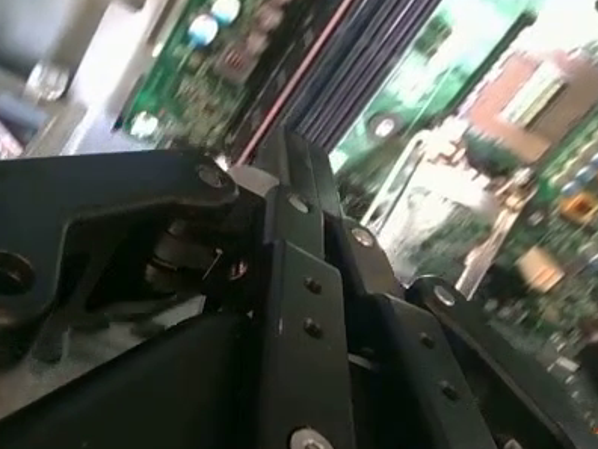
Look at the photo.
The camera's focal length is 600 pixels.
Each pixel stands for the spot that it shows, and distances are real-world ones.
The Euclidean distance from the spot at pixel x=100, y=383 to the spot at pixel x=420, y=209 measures 180 mm.
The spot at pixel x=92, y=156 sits 97 mm from the camera.
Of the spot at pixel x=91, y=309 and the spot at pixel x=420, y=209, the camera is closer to the spot at pixel x=91, y=309.
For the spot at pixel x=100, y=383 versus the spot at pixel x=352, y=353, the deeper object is the spot at pixel x=352, y=353.
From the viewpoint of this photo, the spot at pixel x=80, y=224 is 84 mm away.
